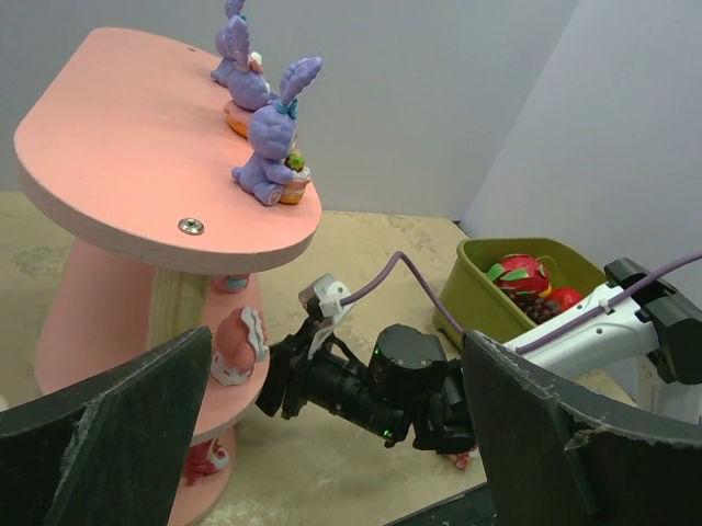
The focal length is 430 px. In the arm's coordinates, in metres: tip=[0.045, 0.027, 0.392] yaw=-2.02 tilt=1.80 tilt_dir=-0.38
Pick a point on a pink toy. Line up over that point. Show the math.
Pink toy: at (239, 339)
Spot straight below the gripper: (307, 401)
Error right in the picture: about -0.035 m
Error up in the picture: about 0.131 m
Picture right, in the arm's axes = (cos(yaw), sin(yaw)) = (cos(-2.02), sin(-2.02)) = (-0.434, -0.901)
Picture up, in the arm's axes = (-sin(yaw), cos(yaw)) = (0.901, -0.434)
Move = error right * picture right + error up * picture up = -0.035 * (-0.434, -0.901) + 0.131 * (0.901, -0.434) = (0.133, -0.025) m
New position = tip + move = (0.045, 0.027) + (0.133, -0.025) = (0.178, 0.002) m
Length of the move = sqrt(0.133^2 + (-0.025)^2) = 0.135 m
Lined up before the move (within 0.02 m)? 0.135 >= 0.02, so no
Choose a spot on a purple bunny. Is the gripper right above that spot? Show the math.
Purple bunny: at (264, 174)
Spot straight below the gripper: (307, 401)
Error right in the picture: about -0.046 m
Error up in the picture: about 0.148 m
Picture right, in the arm's axes = (cos(yaw), sin(yaw)) = (cos(-2.02), sin(-2.02)) = (-0.434, -0.901)
Picture up, in the arm's axes = (-sin(yaw), cos(yaw)) = (0.901, -0.434)
Move = error right * picture right + error up * picture up = -0.046 * (-0.434, -0.901) + 0.148 * (0.901, -0.434) = (0.153, -0.023) m
New position = tip + move = (0.045, 0.027) + (0.153, -0.023) = (0.198, 0.004) m
Length of the move = sqrt(0.153^2 + (-0.023)^2) = 0.155 m
Lined up (within 0.02 m)? 0.155 >= 0.02, so no
